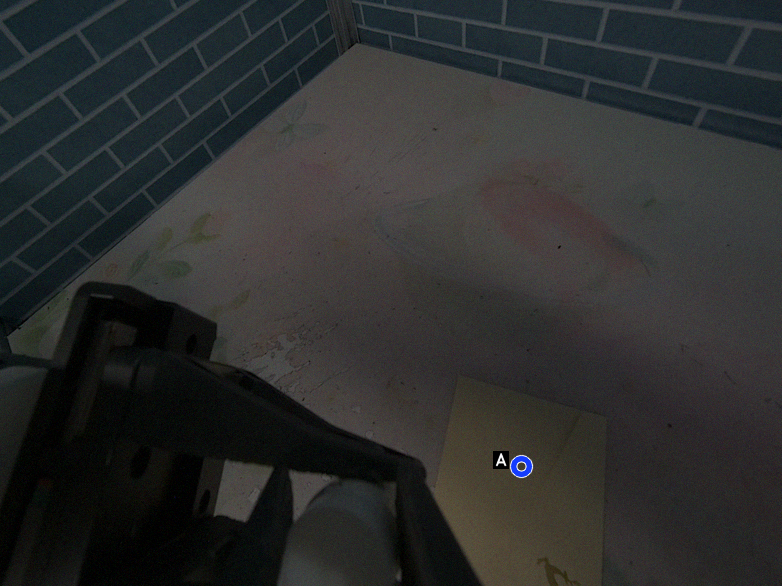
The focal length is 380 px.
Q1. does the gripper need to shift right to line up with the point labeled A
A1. Yes.

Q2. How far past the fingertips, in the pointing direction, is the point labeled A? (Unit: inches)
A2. 5.1

